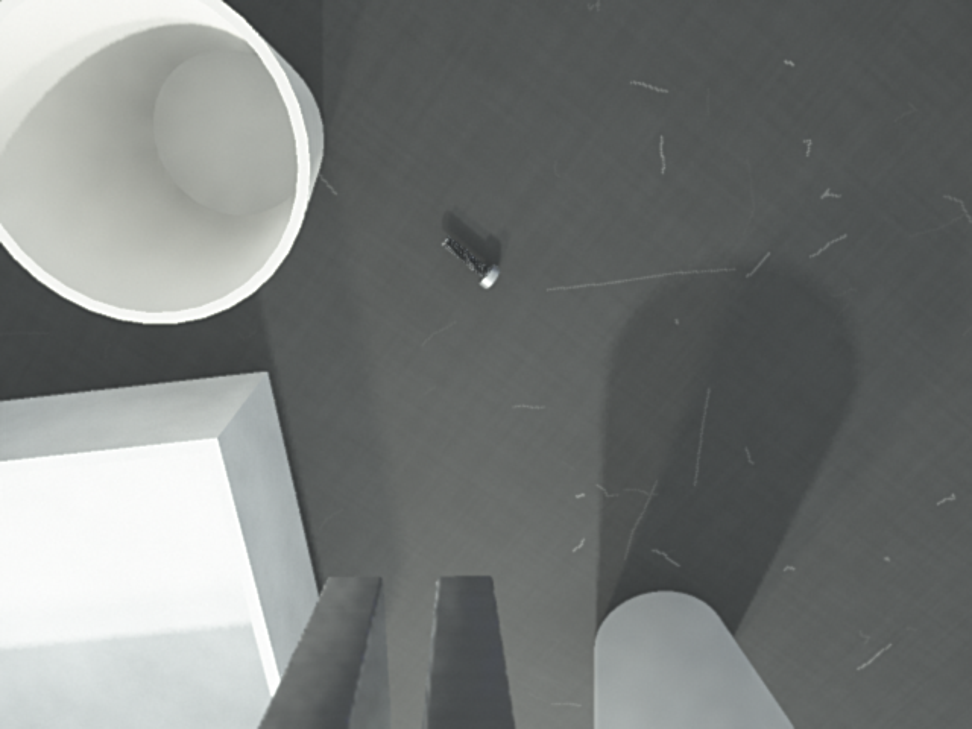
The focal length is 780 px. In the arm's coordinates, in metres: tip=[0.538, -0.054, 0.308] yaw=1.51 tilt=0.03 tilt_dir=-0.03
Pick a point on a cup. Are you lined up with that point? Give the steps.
Cup: at (149, 154)
Going straight down, the gripper lands at: (462, 270)
Error right in the image ≈ -0.110 m
Error up in the image ≈ 0.045 m
Image right, in the arm's axes = (cos(yaw), sin(yaw)) = (cos(1.51), sin(1.51)) = (0.061, 0.998)
Image up, in the arm's axes = (-sin(yaw), cos(yaw)) = (-0.998, 0.061)
Move = error right * image right + error up * image up = -0.110 * (0.061, 0.998) + 0.045 * (-0.998, 0.061) = (-0.052, -0.107) m
Target = tip + move = (0.538, -0.054) + (-0.052, -0.107) = (0.486, -0.161) m
Length of the move = sqrt((-0.052)^2 + (-0.107)^2) = 0.119 m
Lined up (within 0.02 m)? 0.119 >= 0.02, so no
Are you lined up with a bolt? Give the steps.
Bolt: at (473, 263)
Going straight down, the gripper lands at: (462, 270)
Error right in the image ≈ 0.005 m
Error up in the image ≈ 0.004 m
Image right, in the arm's axes = (cos(yaw), sin(yaw)) = (cos(1.51), sin(1.51)) = (0.061, 0.998)
Image up, in the arm's axes = (-sin(yaw), cos(yaw)) = (-0.998, 0.061)
Move = error right * image right + error up * image up = 0.005 * (0.061, 0.998) + 0.004 * (-0.998, 0.061) = (-0.004, 0.005) m
Target = tip + move = (0.538, -0.054) + (-0.004, 0.005) = (0.534, -0.049) m
Length of the move = sqrt((-0.004)^2 + 0.005^2) = 0.006 m
Lined up (within 0.02 m)? 0.006 < 0.02, so yes
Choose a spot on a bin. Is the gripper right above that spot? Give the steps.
Bin: at (148, 558)
Going straight down, the gripper lands at: (462, 270)
Error right in the image ≈ -0.140 m
Error up in the image ≈ -0.127 m
Image right, in the arm's axes = (cos(yaw), sin(yaw)) = (cos(1.51), sin(1.51)) = (0.061, 0.998)
Image up, in the arm's axes = (-sin(yaw), cos(yaw)) = (-0.998, 0.061)
Move = error right * image right + error up * image up = -0.140 * (0.061, 0.998) + (-0.127) * (-0.998, 0.061) = (0.118, -0.147) m
Target = tip + move = (0.538, -0.054) + (0.118, -0.147) = (0.656, -0.201) m
Length of the move = sqrt(0.118^2 + (-0.147)^2) = 0.189 m
Lined up (within 0.02 m)? 0.189 >= 0.02, so no
